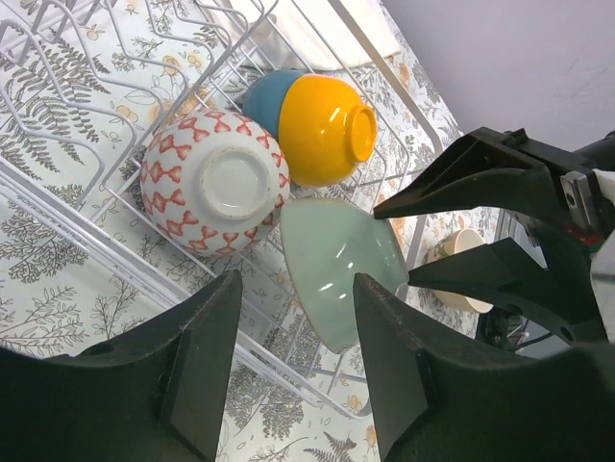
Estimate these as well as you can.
TCP to the pale green bowl at pixel (333, 241) along tool axis	2.7 inches.
sideways move to the rack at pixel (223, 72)	3.1 inches left.
L/R offset from the fingertips to the white bowl at pixel (216, 185)	2.1 inches left.
lateral move to align with the pale green bowl at pixel (333, 241)	0.9 inches right.
the orange-yellow bowl at pixel (328, 127) lateral displacement from the jaws	1.0 inches right.
the rack forward offset from the jaw tips along the approach axis	11.5 inches.
